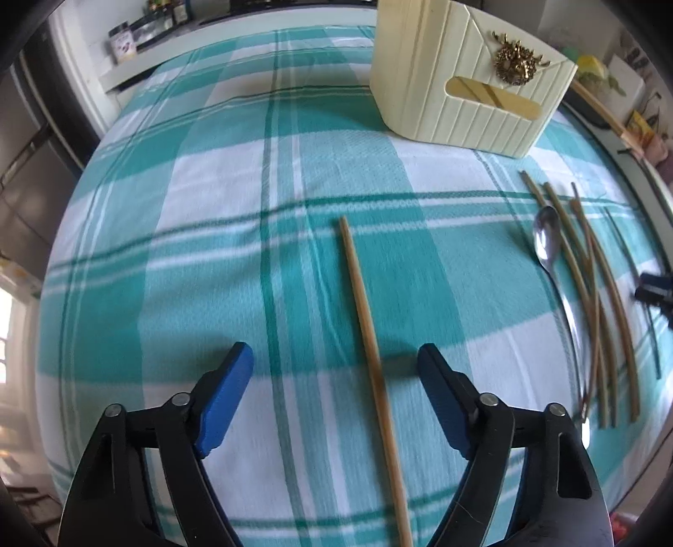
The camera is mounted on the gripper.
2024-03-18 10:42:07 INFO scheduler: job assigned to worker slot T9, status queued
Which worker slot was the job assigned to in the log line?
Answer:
The job was assigned to worker slot T9.
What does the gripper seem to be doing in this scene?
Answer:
Reaching to pick up a thin wooden stick
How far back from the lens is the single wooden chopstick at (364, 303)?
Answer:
~12.7 cm
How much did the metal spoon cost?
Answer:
Can't tell from the photo
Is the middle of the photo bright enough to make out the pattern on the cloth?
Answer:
Yes, the light is good enough to see the checks clearly.
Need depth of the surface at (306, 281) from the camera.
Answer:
~13.3 cm
